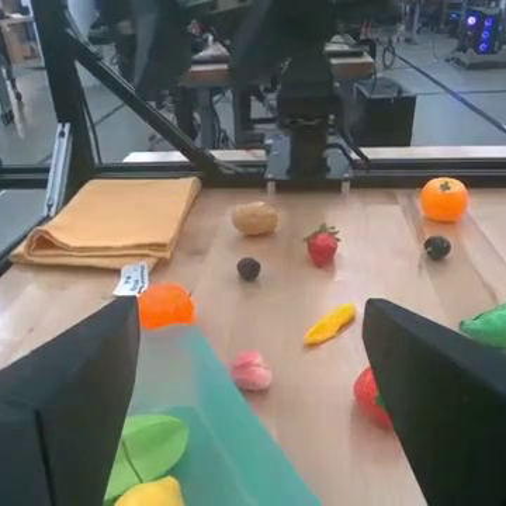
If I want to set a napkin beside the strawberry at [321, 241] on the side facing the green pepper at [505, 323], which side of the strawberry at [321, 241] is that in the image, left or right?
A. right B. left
A
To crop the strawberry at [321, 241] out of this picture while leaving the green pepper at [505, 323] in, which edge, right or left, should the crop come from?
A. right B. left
B
